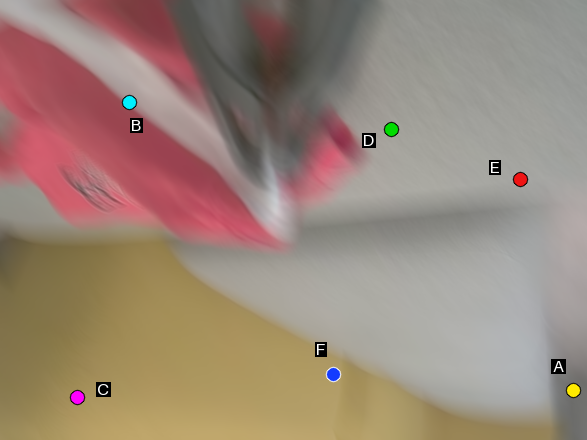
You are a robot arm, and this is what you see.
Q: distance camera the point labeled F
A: 146.6 centimeters
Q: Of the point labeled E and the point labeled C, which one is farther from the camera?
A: The point labeled C
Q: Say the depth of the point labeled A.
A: 305.4 centimeters
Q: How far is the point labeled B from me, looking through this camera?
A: 13.1 centimeters
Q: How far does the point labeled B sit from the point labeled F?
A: 144.9 centimeters
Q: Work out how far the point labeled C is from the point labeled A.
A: 335.7 centimeters
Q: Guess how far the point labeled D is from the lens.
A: 27.4 centimeters
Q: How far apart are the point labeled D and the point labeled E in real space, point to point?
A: 11.6 centimeters
